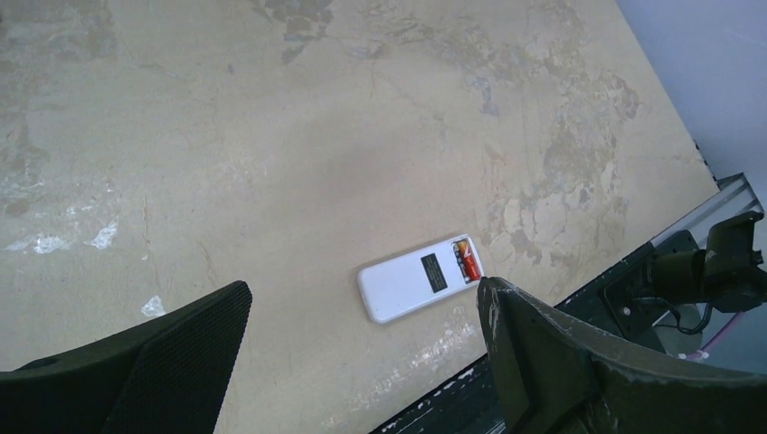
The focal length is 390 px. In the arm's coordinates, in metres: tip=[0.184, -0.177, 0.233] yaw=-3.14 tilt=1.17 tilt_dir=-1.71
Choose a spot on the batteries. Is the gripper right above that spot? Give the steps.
Batteries: at (467, 262)
Going straight down, the gripper lands at: (300, 317)
Gap right in the picture: about 0.166 m
Gap up in the picture: about 0.060 m
Picture right, in the arm's axes = (cos(yaw), sin(yaw)) = (cos(-3.14), sin(-3.14)) = (-1.000, -0.002)
Picture up, in the arm's axes = (-sin(yaw), cos(yaw)) = (0.002, -1.000)
Move = gap right * picture right + gap up * picture up = 0.166 * (-1.000, -0.002) + 0.060 * (0.002, -1.000) = (-0.166, -0.060) m
New position = tip + move = (0.184, -0.177) + (-0.166, -0.060) = (0.018, -0.237) m
Length of the move = sqrt((-0.166)^2 + (-0.060)^2) = 0.177 m
Lined up (within 0.02 m)? 0.177 >= 0.02, so no
